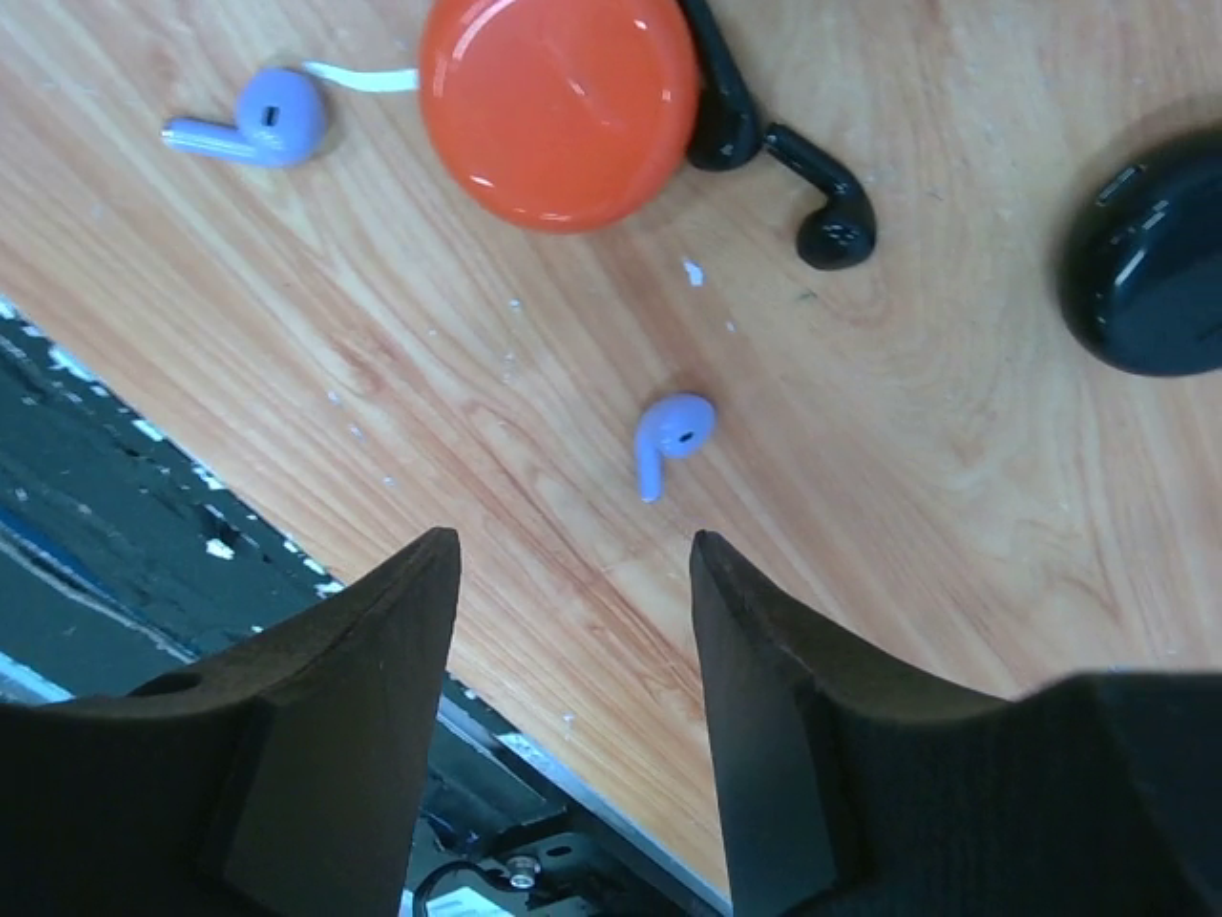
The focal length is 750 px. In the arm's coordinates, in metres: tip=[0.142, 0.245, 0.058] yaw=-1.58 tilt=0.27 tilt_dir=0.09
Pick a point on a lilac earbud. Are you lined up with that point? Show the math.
Lilac earbud: at (669, 436)
Going straight down, the gripper lands at: (584, 428)
Gap right in the image: about 0.021 m
Gap up in the image: about 0.004 m
Image right, in the arm's axes = (cos(yaw), sin(yaw)) = (cos(-1.58), sin(-1.58)) = (-0.009, -1.000)
Image up, in the arm's axes = (-sin(yaw), cos(yaw)) = (1.000, -0.009)
Move = gap right * image right + gap up * image up = 0.021 * (-0.009, -1.000) + 0.004 * (1.000, -0.009) = (0.004, -0.021) m
New position = tip + move = (0.142, 0.245) + (0.004, -0.021) = (0.146, 0.224) m
Distance to move = sqrt(0.004^2 + (-0.021)^2) = 0.021 m
Lined up (within 0.02 m)? 0.021 >= 0.02, so no
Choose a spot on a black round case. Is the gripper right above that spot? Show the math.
Black round case: at (1156, 268)
Going straight down, the gripper lands at: (584, 428)
Gap right in the image: about 0.110 m
Gap up in the image: about 0.052 m
Image right, in the arm's axes = (cos(yaw), sin(yaw)) = (cos(-1.58), sin(-1.58)) = (-0.009, -1.000)
Image up, in the arm's axes = (-sin(yaw), cos(yaw)) = (1.000, -0.009)
Move = gap right * image right + gap up * image up = 0.110 * (-0.009, -1.000) + 0.052 * (1.000, -0.009) = (0.051, -0.110) m
New position = tip + move = (0.142, 0.245) + (0.051, -0.110) = (0.193, 0.135) m
Distance to move = sqrt(0.051^2 + (-0.110)^2) = 0.121 m
Lined up (within 0.02 m)? 0.121 >= 0.02, so no
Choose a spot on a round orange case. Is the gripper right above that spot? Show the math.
Round orange case: at (556, 86)
Going straight down, the gripper lands at: (584, 428)
Gap right in the image: about -0.003 m
Gap up in the image: about 0.081 m
Image right, in the arm's axes = (cos(yaw), sin(yaw)) = (cos(-1.58), sin(-1.58)) = (-0.009, -1.000)
Image up, in the arm's axes = (-sin(yaw), cos(yaw)) = (1.000, -0.009)
Move = gap right * image right + gap up * image up = -0.003 * (-0.009, -1.000) + 0.081 * (1.000, -0.009) = (0.081, 0.002) m
New position = tip + move = (0.142, 0.245) + (0.081, 0.002) = (0.223, 0.247) m
Distance to move = sqrt(0.081^2 + 0.002^2) = 0.081 m
Lined up (within 0.02 m)? 0.081 >= 0.02, so no
